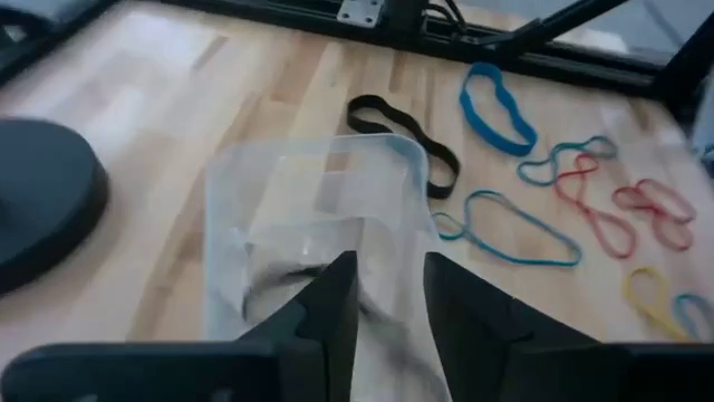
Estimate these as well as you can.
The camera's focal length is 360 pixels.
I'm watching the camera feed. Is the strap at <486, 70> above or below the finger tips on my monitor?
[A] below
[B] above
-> B
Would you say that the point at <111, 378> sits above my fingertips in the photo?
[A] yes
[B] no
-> B
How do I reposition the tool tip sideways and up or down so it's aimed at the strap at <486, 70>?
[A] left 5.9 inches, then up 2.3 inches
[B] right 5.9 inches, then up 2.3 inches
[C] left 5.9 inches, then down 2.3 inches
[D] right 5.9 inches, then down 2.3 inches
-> B
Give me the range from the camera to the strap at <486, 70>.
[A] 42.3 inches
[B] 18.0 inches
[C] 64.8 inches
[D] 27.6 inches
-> B
